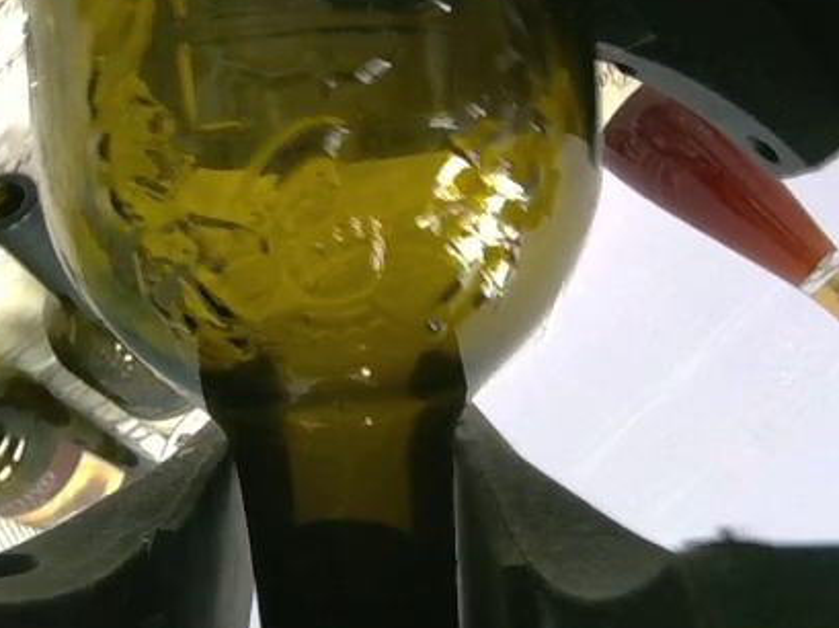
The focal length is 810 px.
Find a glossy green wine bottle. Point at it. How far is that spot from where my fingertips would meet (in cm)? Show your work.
Where the fingertips would meet: pixel (356, 409), depth ≈ 14.9 cm
Glossy green wine bottle: pixel (314, 93), depth ≈ 9.1 cm
Forward = object depth - fingertip depth = 9.1 - 14.9 = -5.8 cm
Right of the fingertips ≈ -0.2 cm
Down from the fingertips ≈ -4.3 cm
Total distance = √(forward² + right² + down²) = √((-5.8)² + (-0.2)² + (-4.3)²) = 7.2 cm
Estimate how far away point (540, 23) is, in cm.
9.9
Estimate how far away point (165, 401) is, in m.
0.45
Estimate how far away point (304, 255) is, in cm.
9.6
